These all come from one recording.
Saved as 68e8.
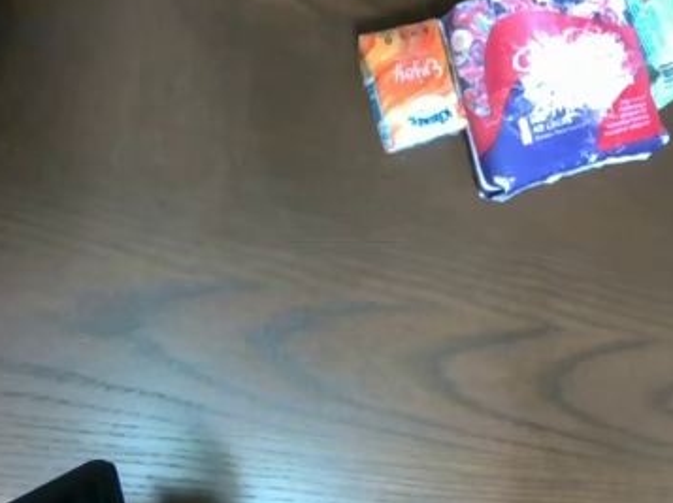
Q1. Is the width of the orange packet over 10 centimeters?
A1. no

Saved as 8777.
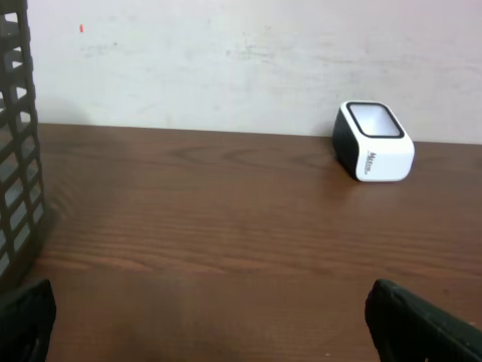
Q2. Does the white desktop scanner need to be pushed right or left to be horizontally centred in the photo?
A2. left

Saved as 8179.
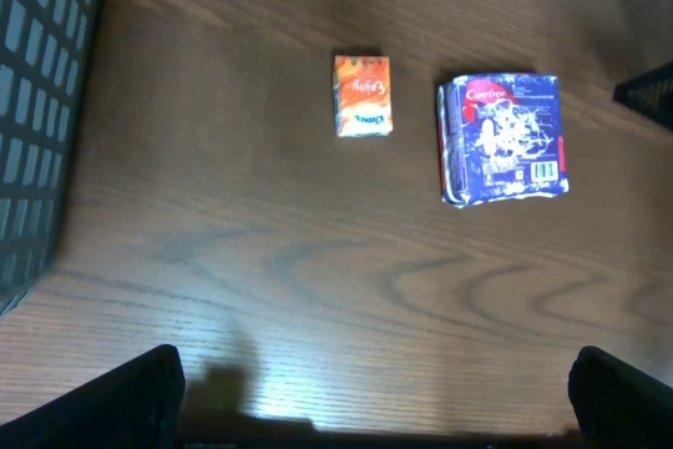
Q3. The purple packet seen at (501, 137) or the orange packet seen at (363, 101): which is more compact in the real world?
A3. the orange packet

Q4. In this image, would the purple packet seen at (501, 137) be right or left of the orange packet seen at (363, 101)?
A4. right

